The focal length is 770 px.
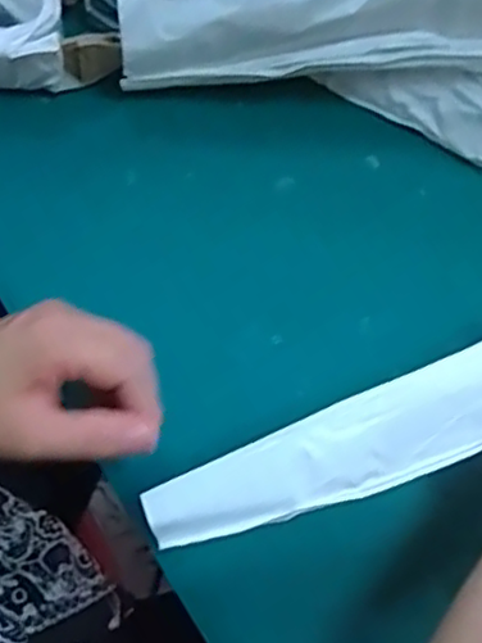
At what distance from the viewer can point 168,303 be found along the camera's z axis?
0.486 m

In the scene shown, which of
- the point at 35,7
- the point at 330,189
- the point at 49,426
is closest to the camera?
the point at 49,426

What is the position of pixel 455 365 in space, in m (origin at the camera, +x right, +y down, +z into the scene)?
(0.091, 0.018, 0.347)

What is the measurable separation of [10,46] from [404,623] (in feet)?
1.185

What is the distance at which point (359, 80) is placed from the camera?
17.94 inches

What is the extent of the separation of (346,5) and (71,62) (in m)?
0.153

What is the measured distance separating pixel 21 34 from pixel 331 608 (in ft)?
1.126

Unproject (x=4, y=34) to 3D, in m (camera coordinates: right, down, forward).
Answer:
(-0.129, -0.157, 0.403)

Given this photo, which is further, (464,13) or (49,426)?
(464,13)

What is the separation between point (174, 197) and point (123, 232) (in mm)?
39

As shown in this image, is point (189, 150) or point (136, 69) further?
point (189, 150)

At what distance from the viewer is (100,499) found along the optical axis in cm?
109.5

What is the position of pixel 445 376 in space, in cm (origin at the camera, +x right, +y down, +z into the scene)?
(8.6, 2.3, 34.5)

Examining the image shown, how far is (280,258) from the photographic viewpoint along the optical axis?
478 mm

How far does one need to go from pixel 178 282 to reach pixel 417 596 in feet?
0.720

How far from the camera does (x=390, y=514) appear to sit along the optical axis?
1.359 ft

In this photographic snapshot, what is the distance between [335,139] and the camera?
1.519ft

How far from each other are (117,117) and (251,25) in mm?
102

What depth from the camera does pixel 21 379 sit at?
0.325 m

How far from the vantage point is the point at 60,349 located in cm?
32.7

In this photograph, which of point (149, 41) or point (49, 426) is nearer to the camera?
point (49, 426)

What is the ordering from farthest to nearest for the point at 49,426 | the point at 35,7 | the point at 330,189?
the point at 330,189 → the point at 35,7 → the point at 49,426

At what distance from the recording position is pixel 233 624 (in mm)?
401
